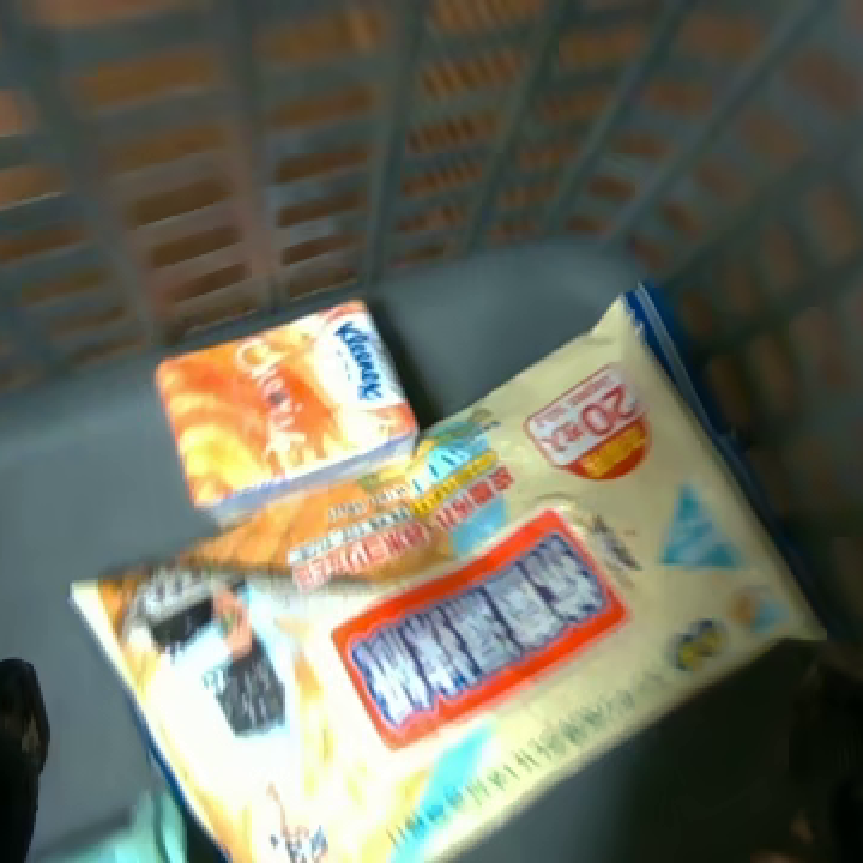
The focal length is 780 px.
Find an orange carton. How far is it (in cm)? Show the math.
Position in the image: (291, 415)
Endpoints: (178, 446), (395, 377)
Apparent size = √((395 - 178)² + (446 - 377)²) = 228 px
Real size ≈ 7.1 cm
Distance from the camera = focal length · real size / apparent size = 780 · 7.1 / 228 = 24.3 cm
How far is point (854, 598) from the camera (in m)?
0.251
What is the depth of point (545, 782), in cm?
23.1
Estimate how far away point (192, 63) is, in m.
0.146
